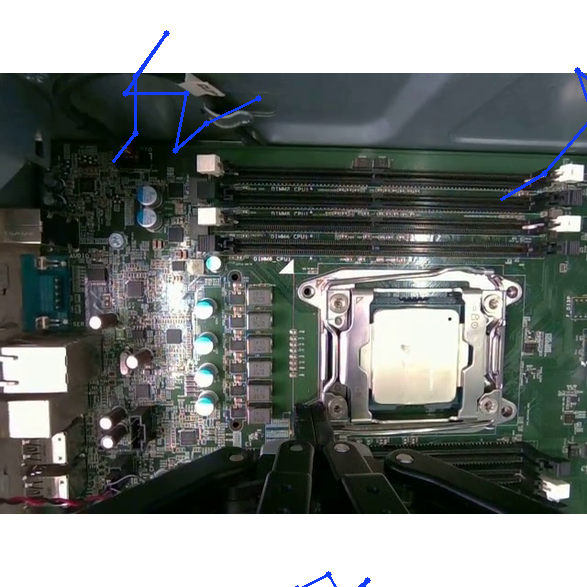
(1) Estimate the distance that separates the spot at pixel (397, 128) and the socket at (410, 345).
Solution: ~9.1cm
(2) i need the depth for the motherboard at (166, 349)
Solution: 16.2cm from the camera.
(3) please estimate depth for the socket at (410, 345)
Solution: Maybe 16.0cm.
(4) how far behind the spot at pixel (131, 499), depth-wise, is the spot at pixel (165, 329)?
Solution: 8.1cm farther.
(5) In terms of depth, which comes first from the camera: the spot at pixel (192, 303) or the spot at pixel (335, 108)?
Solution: the spot at pixel (335, 108)
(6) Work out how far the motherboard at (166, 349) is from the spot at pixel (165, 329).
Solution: Around 1.0cm.
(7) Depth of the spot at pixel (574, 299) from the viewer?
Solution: Maybe 17.1cm.
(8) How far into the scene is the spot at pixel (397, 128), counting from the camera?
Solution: Its depth is about 14.6cm.
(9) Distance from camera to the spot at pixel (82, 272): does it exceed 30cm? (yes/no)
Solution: no
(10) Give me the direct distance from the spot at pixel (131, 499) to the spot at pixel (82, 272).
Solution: roughly 11.1cm
